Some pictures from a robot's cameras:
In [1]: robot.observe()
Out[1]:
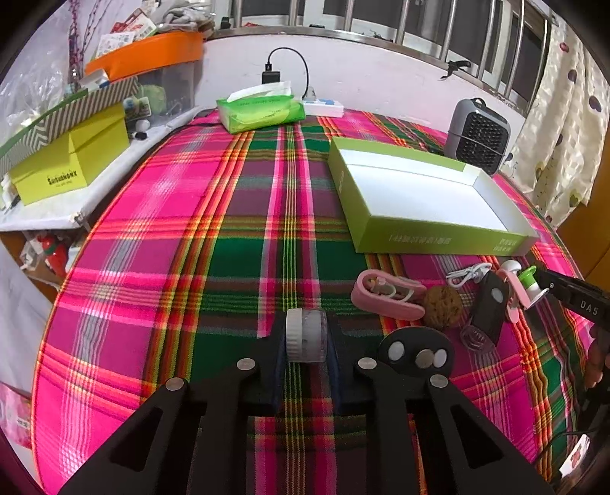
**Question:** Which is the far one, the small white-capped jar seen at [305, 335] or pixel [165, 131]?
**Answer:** Pixel [165, 131].

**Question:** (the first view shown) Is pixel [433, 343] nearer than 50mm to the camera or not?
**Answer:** No.

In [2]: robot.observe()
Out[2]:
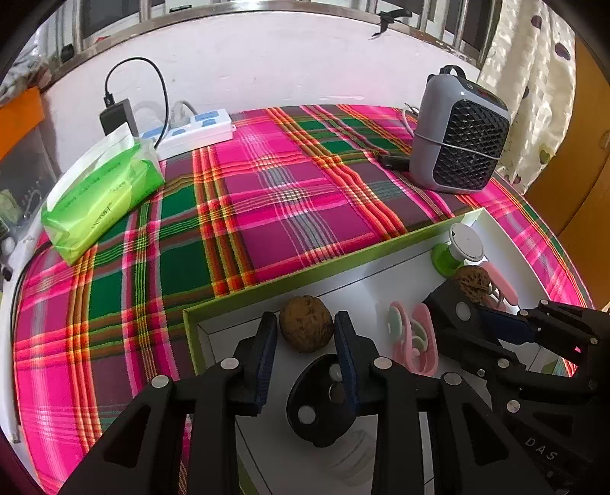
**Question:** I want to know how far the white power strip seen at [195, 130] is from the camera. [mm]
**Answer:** 236mm.

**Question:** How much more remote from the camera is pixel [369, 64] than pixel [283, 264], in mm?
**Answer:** 185mm.

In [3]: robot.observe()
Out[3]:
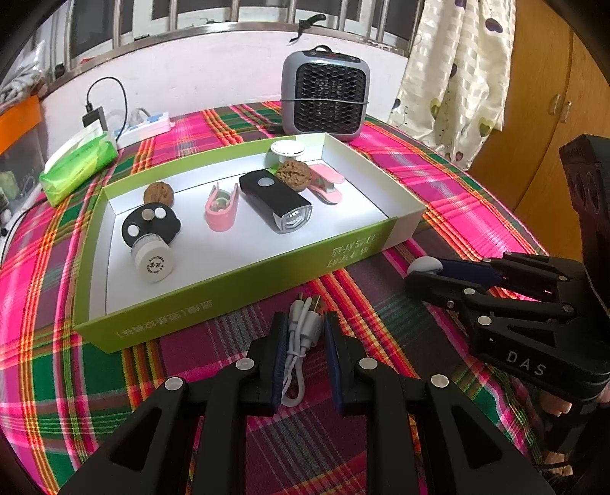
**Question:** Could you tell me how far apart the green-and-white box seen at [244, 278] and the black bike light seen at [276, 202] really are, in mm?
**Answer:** 73mm.

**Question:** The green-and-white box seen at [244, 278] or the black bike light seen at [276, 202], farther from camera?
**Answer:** The black bike light.

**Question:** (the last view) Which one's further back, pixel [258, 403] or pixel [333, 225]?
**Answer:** Pixel [333, 225].

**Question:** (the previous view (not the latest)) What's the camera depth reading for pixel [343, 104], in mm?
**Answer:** 392mm.

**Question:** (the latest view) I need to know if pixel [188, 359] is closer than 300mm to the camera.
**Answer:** Yes.

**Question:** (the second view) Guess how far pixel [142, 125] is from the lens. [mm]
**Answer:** 299mm.

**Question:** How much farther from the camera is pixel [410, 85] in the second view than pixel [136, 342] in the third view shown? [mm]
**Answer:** 291mm.

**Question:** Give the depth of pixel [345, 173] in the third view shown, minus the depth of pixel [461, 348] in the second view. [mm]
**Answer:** 127mm.

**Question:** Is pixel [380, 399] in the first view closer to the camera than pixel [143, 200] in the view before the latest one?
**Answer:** Yes.

